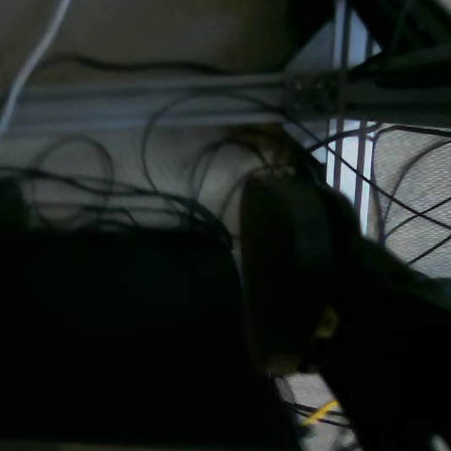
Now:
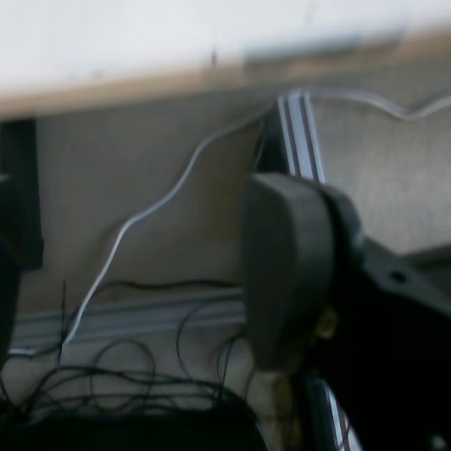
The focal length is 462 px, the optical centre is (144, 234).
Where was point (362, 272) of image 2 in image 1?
on the gripper
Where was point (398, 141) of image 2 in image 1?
out of view
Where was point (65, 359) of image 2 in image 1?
out of view
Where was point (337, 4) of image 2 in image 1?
out of view
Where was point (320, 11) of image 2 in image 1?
out of view
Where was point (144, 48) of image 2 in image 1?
out of view
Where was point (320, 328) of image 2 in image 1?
on the gripper
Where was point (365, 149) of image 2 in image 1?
out of view
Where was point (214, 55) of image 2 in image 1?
out of view
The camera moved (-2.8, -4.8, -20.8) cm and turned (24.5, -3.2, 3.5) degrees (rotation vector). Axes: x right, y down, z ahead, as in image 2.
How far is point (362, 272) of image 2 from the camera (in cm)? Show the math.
In image 1: it moves with the camera, so can't triangulate
Estimated depth ≈ 7.7 cm
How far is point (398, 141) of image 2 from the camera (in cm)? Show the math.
In image 1: out of view, so can't triangulate
Estimated depth ≈ 94.5 cm
